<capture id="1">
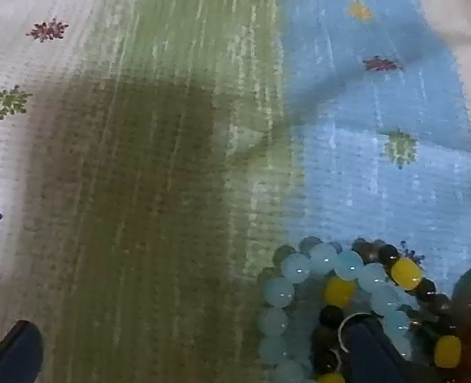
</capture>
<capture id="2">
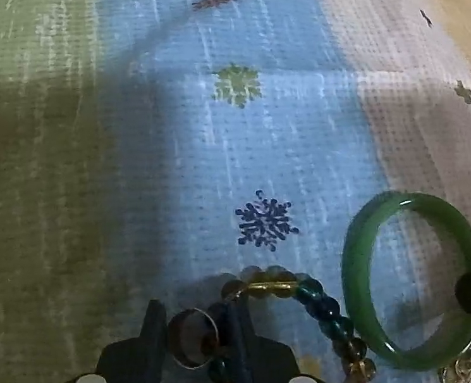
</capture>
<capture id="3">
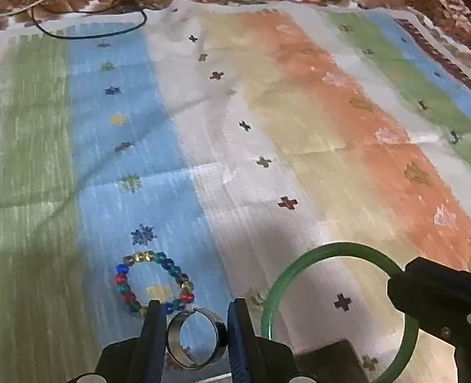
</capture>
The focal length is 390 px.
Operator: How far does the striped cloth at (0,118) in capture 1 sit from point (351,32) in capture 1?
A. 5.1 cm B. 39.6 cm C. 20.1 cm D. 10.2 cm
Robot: C.
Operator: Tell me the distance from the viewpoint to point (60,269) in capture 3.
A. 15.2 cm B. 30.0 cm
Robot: B.
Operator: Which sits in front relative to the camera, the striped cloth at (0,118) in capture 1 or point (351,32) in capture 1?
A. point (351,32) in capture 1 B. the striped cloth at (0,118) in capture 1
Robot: B.
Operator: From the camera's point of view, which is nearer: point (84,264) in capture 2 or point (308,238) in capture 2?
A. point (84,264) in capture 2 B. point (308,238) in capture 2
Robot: A.
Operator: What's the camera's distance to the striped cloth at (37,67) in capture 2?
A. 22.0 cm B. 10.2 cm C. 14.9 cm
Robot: C.
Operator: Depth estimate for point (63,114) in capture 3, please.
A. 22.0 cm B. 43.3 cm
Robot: B.
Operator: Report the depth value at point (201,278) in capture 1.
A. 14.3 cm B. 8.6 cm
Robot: A.
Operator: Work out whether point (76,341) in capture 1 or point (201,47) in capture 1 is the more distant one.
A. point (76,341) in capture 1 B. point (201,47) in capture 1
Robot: B.
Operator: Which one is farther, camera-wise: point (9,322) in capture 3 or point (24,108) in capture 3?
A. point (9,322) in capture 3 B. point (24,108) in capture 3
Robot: B.
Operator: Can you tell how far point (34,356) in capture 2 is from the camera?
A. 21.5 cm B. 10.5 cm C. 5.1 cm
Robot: B.
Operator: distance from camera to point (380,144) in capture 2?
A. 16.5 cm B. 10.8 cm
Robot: A.
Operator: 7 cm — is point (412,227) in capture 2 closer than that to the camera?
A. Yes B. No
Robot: B.
